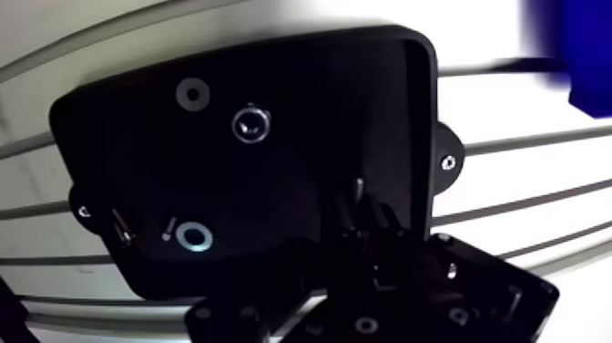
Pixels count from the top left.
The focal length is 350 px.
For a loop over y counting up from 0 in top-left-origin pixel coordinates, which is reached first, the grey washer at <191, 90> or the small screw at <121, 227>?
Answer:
the grey washer
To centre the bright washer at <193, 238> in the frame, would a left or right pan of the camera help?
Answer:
left
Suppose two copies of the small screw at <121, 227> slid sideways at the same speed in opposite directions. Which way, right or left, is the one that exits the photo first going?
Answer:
left
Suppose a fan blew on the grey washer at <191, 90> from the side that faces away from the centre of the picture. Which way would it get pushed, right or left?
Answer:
right
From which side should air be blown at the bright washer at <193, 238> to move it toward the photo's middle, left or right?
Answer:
left
